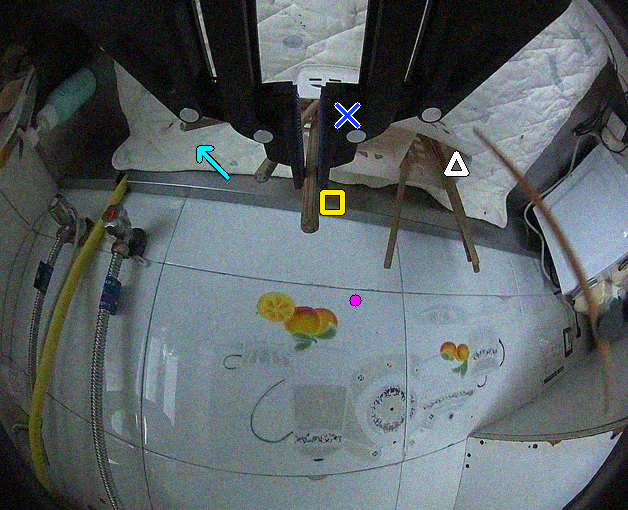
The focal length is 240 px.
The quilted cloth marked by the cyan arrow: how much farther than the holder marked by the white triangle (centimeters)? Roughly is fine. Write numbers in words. Ten centimetres.
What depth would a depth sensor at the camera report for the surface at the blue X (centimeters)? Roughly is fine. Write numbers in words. Seven centimetres.
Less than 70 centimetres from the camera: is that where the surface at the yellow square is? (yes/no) Yes.
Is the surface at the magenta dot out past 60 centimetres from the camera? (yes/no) No.
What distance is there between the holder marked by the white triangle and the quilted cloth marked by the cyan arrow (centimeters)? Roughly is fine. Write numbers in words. Thirty-five centimetres.
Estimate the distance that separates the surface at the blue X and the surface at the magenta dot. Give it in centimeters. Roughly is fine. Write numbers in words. Twenty-seven centimetres.
